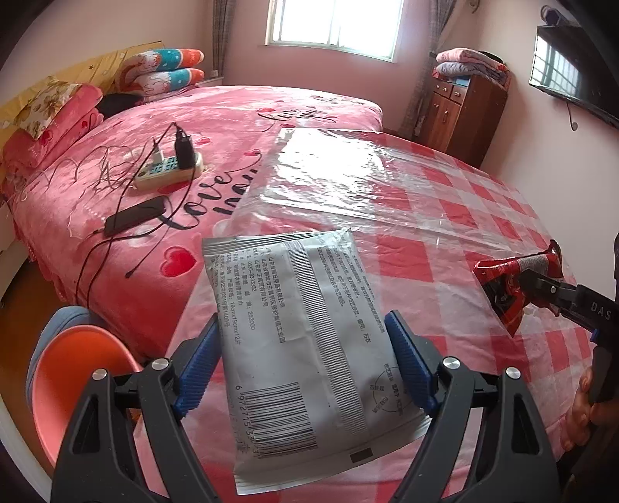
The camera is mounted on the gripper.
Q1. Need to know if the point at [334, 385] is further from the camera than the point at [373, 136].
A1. no

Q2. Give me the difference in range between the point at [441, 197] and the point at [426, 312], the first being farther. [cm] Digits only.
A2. 13.6

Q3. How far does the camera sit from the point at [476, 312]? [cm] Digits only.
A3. 17.7

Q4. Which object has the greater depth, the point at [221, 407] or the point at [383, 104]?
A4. point at [383, 104]

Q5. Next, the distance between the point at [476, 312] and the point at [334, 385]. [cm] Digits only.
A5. 17.6

